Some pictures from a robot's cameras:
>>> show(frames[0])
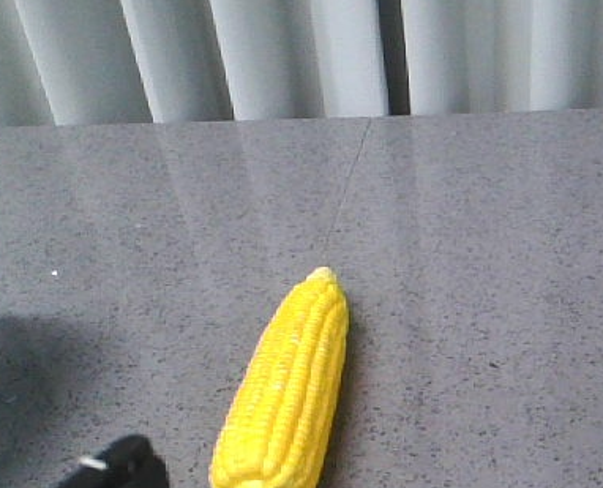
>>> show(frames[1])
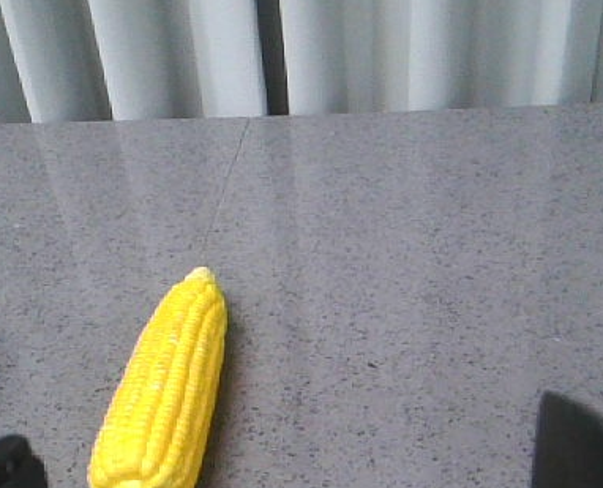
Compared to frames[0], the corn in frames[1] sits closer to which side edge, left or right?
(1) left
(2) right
(1)
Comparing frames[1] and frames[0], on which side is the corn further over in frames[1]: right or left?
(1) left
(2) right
(1)
